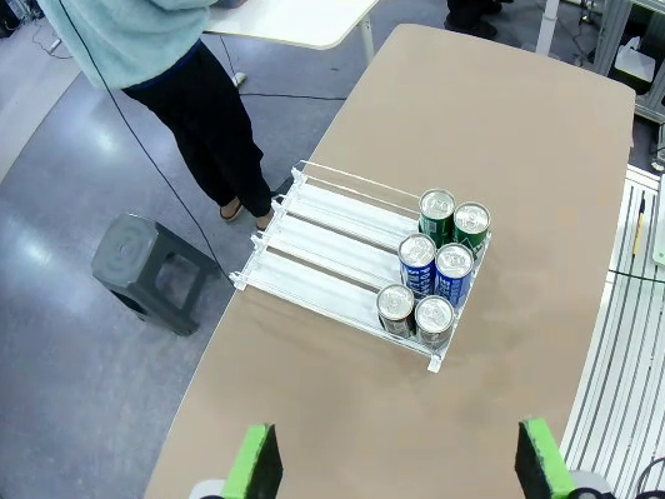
Is the breadth of the blue-and-white can at 418,249 smaller than 10 cm?
Yep.
What depth does the camera see the green can at 438,204 at?
63.0 cm.
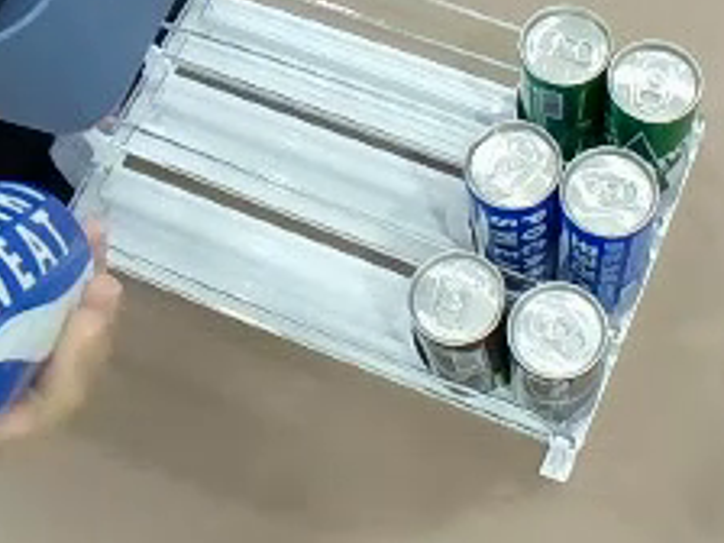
Is the breadth of the blue can at 515,163 smaller than 2 cm?
Nope.
What depth does the camera see the blue-and-white can at 609,185 at?
59.5 cm.
